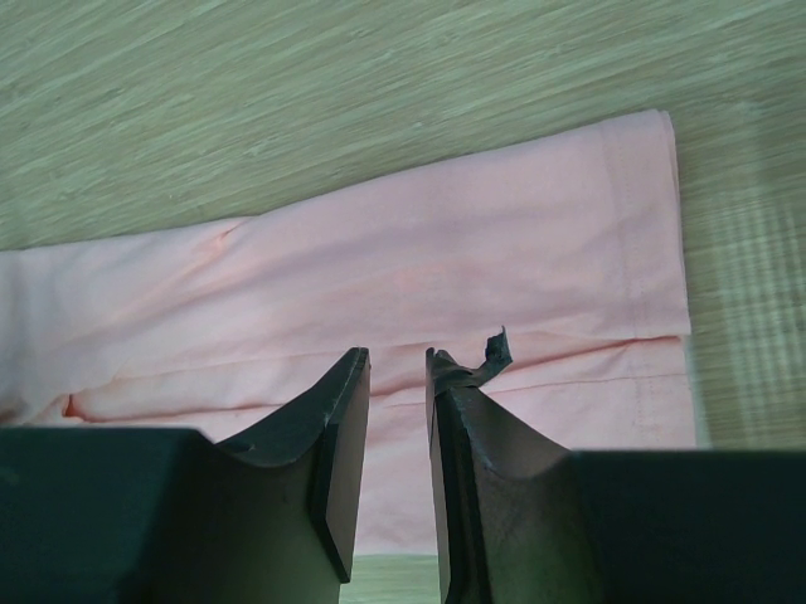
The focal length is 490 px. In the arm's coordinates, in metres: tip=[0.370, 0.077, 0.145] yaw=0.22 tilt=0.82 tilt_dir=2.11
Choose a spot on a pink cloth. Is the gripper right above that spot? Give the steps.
Pink cloth: at (199, 326)
Where the gripper would land: (473, 310)
Gap right in the image ~ -0.181 m
Gap up in the image ~ -0.019 m
Image right, in the arm's axes = (cos(yaw), sin(yaw)) = (cos(0.22), sin(0.22)) = (0.976, 0.218)
Image up, in the arm's axes = (-sin(yaw), cos(yaw)) = (-0.218, 0.976)
Move = gap right * image right + gap up * image up = -0.181 * (0.976, 0.218) + (-0.019) * (-0.218, 0.976) = (-0.173, -0.058) m
Goal = tip + move = (0.370, 0.077) + (-0.173, -0.058) = (0.197, 0.019) m
Distance to move = sqrt((-0.173)**2 + (-0.058)**2) = 0.182 m
Lined up (within 0.02 m)? 0.182 >= 0.02, so no
